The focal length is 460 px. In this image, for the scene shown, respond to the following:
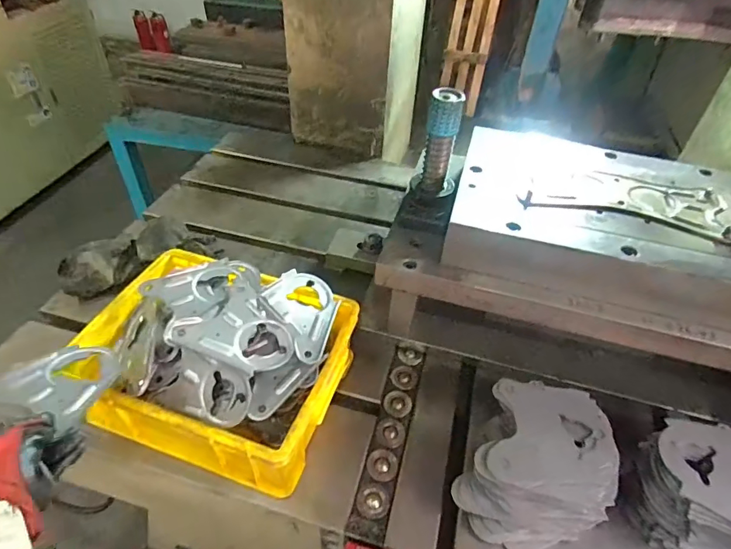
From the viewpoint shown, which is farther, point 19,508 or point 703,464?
point 703,464

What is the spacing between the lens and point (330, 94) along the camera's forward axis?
1203 mm

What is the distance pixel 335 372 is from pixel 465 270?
0.784 ft

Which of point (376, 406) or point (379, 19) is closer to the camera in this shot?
point (376, 406)

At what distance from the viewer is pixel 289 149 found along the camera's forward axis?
4.244 ft

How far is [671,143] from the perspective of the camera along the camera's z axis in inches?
83.26

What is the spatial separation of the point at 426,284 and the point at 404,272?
0.122ft

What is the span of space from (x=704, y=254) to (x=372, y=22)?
2.760ft

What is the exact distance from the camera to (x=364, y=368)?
770 millimetres

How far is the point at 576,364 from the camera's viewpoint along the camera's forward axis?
839 millimetres

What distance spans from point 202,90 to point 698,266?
255.8cm

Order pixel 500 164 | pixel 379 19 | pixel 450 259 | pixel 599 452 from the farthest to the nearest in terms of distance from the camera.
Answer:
pixel 379 19
pixel 500 164
pixel 450 259
pixel 599 452

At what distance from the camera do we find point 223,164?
1.201m

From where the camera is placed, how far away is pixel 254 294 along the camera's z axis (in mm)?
637

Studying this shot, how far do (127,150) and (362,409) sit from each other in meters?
2.192

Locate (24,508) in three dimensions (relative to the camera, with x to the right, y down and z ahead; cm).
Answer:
(-26.8, 18.4, 35.9)

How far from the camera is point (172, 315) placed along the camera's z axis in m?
0.609

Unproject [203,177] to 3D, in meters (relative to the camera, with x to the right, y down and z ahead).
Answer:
(-0.408, -0.244, 1.153)

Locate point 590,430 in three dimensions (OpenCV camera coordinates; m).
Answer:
(0.278, 0.193, 0.564)

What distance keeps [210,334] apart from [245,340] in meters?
0.045

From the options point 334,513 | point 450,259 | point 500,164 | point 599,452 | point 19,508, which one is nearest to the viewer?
point 19,508

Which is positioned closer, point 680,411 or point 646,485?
point 646,485

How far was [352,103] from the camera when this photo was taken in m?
1.206
